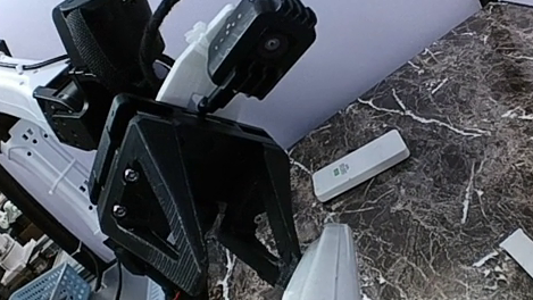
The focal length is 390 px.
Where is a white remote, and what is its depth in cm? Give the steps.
Position in the image: (386, 150)
Endpoints: (314, 190), (403, 142)
Size in pixels = sqrt((403 - 314)^2 + (190 - 142)^2) = 101 px
Actual size ≈ 13.6 cm
Distance from the camera = focal length * actual size / size in pixels = 390 * 13.6 / 101 = 52.5 cm
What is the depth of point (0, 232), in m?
1.033
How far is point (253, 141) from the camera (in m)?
0.212
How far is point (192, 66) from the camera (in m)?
0.197
